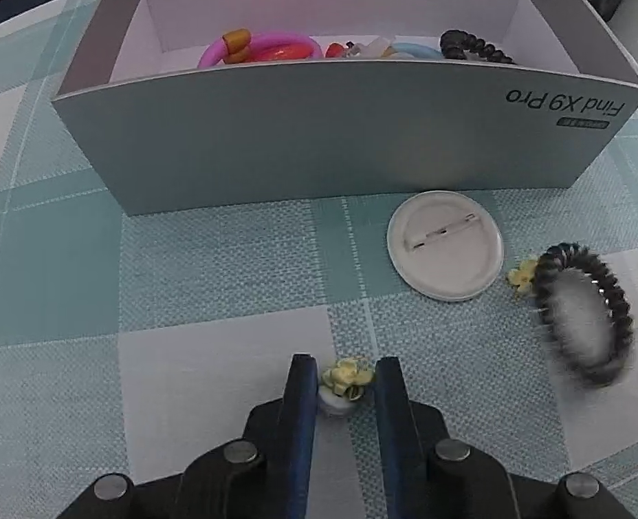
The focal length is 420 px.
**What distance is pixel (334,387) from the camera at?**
I'd say 11.9 centimeters.

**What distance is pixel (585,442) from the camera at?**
I'd say 11.4 centimeters.

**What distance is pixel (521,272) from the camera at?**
I'd say 13.6 centimeters.

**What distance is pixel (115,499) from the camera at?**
I'd say 6.2 centimeters.

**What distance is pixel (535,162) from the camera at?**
I'd say 13.7 centimeters.

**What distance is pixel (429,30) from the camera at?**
I'd say 18.2 centimeters.

